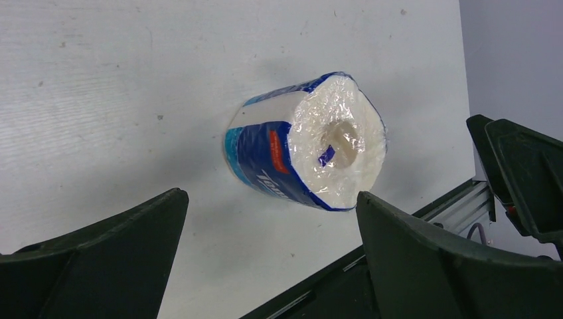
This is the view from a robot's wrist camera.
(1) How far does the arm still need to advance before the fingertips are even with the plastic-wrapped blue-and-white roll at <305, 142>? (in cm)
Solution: 6.0
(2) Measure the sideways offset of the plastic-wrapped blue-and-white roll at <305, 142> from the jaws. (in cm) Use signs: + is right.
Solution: 2.3
